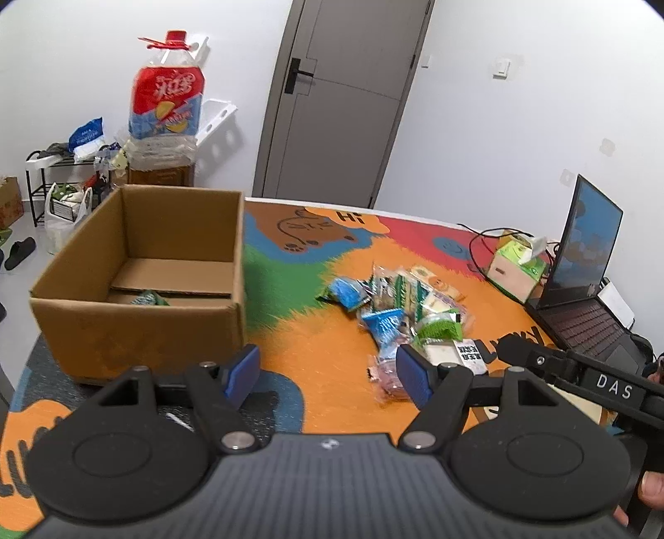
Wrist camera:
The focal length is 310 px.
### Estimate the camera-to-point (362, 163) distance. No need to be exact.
Approximately 1986 mm.

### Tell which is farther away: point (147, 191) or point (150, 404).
Point (147, 191).

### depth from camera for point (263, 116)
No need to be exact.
Approximately 1650 mm.

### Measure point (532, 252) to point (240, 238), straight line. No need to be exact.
Approximately 458 mm.

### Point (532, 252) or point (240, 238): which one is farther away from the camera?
Point (532, 252).

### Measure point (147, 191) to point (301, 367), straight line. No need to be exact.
Approximately 255 mm.

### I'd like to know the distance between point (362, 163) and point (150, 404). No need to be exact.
Approximately 2096 mm.

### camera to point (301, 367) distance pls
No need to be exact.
Approximately 275 mm.

